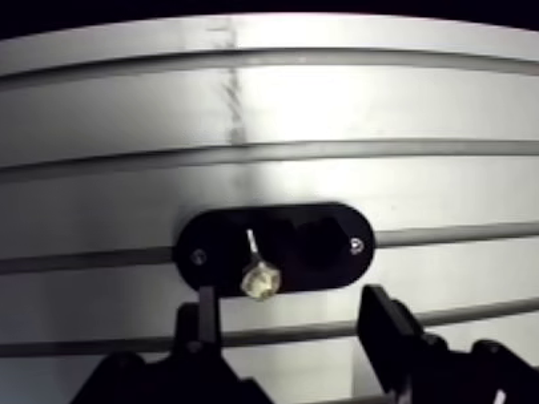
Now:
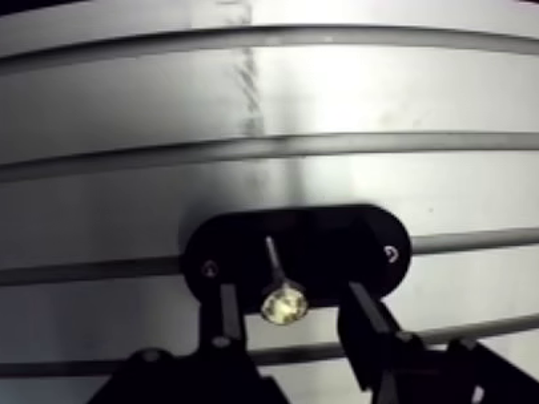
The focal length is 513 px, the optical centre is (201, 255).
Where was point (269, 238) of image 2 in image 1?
[250, 231]
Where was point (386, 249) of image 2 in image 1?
[352, 241]
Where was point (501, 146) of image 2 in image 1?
[459, 152]
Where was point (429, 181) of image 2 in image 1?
[392, 183]
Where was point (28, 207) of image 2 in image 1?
[38, 204]
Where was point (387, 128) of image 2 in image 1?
[354, 136]
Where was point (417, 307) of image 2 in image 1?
hidden
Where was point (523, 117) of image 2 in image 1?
[479, 126]
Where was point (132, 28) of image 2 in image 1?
[132, 48]
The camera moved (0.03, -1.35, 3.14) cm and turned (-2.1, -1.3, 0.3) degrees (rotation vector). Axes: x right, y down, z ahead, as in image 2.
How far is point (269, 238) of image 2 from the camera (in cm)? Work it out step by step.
Same point in image 1: (250, 231)
Lens distortion: small
With the camera's turn undone = (250, 231) rotated by (2.1, 1.3, -0.3) degrees = (262, 212)
Parallax in y = 212 − 238 = -26 px
Pixels from centre = 212 − 255 = -43 px
Depth = (focal length × move down − pixels from centre × move ahead) ÷ parallax = (513 × (-1.35) − (-43) × 3.14) ÷ (-26) = (-692.55 − (-135.02)) ÷ (-26) = -557.53 ÷ (-26) = 21.4 cm
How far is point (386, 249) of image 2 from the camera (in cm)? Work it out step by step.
Same point in image 1: (352, 241)
Lens distortion: too large to triangulate
Estimated depth ≈ 21.9 cm
